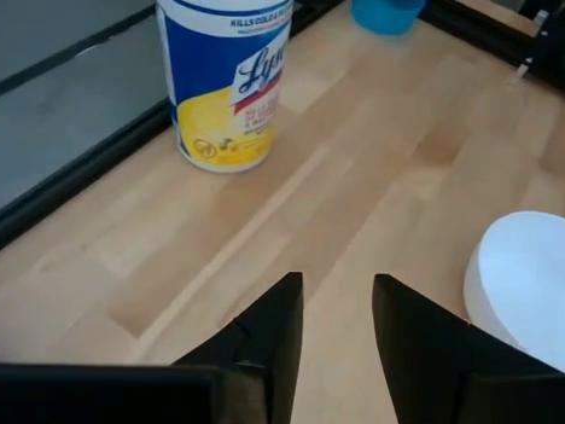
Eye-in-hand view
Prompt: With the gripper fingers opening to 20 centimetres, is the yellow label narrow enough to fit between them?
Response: Yes

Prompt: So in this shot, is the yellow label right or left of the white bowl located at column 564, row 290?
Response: Left

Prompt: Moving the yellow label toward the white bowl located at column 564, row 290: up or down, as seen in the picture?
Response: Down

